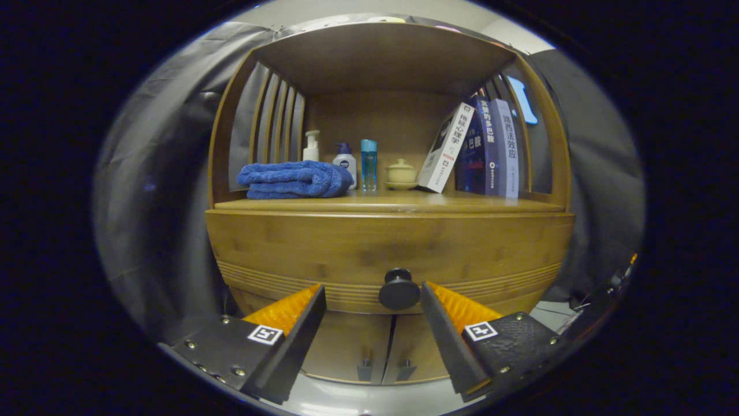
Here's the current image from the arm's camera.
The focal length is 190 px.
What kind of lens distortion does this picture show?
Strong fisheye distortion

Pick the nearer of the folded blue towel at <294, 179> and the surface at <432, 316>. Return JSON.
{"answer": "surface at <432, 316>"}

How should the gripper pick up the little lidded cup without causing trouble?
Grip the body gently from the sides and keep it level so the loose-looking lid doesn't slide off.

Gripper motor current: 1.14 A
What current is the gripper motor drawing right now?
The gripper motor is drawing 1.14 A.

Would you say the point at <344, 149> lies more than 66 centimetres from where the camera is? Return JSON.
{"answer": false}

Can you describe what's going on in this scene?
A two-fingered gripper faces a piece of wooden furniture with an open shelf, a drawer and doors below. The shelf holds a folded cloth, some bottles, a small lidded cup and several books. Dark, wrinkled sheeting hangs on both sides.

